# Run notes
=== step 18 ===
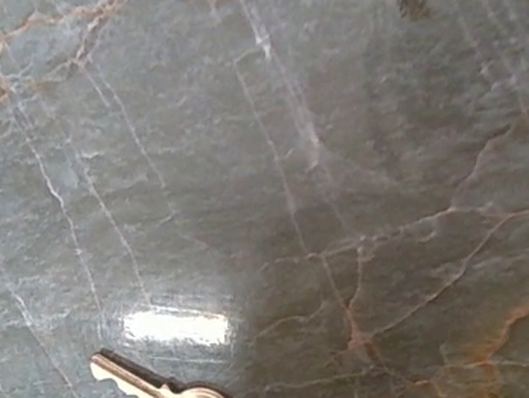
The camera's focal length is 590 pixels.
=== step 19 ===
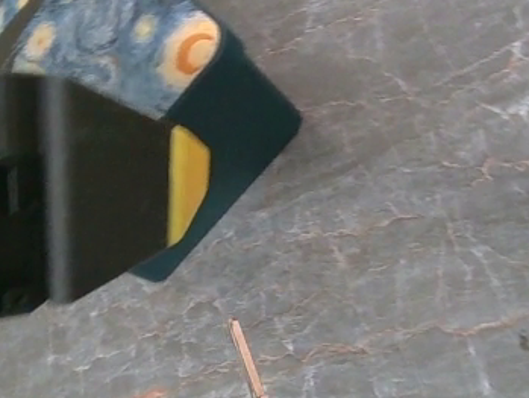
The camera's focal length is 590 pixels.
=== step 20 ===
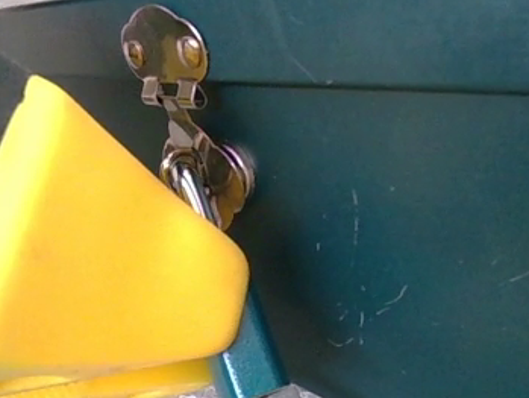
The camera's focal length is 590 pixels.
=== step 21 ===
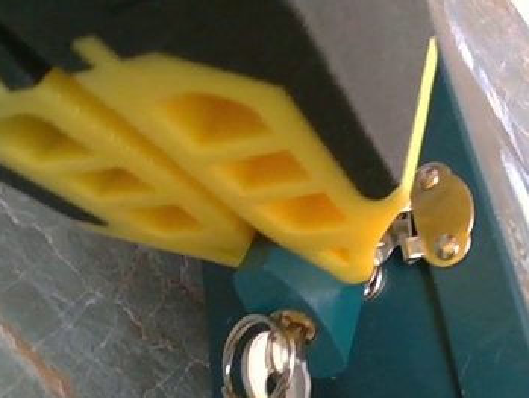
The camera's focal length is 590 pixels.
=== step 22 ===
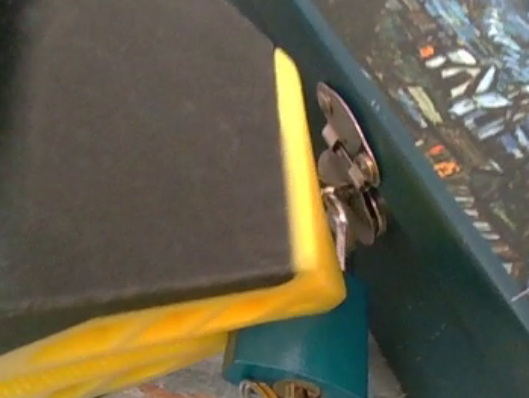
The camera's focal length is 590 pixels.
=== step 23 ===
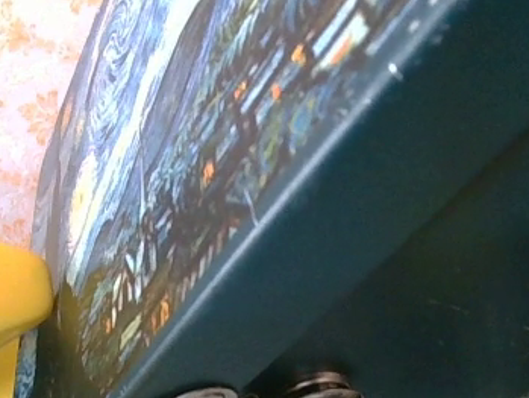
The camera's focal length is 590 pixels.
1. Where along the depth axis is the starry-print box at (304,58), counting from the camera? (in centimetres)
5.8 cm.
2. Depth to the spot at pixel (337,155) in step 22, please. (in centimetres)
10.8 cm.
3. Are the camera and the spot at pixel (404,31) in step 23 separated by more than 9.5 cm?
No.
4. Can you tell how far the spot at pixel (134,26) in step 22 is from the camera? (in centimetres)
6.6 cm.
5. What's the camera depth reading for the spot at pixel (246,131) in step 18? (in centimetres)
8.6 cm.
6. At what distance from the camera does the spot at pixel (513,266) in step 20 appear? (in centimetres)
6.9 cm.
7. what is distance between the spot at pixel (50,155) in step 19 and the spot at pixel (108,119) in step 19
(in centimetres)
1.7 cm.
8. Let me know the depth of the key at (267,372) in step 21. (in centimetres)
8.9 cm.
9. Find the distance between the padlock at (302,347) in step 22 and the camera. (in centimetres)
9.2 cm.
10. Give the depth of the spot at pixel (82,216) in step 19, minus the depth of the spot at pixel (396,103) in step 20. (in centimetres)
8.6 cm.
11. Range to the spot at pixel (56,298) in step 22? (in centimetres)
4.7 cm.
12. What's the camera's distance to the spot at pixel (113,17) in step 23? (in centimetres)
15.4 cm.
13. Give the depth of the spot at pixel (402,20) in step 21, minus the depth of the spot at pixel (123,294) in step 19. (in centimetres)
-26.1 cm.
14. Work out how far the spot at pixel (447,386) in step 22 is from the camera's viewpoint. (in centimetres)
11.4 cm.
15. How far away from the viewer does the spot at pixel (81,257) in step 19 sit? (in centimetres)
15.8 cm.
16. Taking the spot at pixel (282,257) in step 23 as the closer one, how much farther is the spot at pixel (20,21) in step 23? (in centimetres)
57.0 cm.
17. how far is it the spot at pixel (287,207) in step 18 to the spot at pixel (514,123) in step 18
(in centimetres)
3.3 cm.
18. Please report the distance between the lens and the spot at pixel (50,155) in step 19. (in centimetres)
15.2 cm.
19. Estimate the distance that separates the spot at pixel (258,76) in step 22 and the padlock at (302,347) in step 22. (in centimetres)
4.2 cm.
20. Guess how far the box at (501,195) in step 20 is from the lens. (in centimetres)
6.6 cm.
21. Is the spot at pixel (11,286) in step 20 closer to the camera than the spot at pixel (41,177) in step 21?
Yes.
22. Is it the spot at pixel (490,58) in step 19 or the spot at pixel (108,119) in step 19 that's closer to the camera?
The spot at pixel (108,119) in step 19.
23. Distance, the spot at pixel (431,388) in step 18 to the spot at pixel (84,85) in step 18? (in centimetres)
7.0 cm.
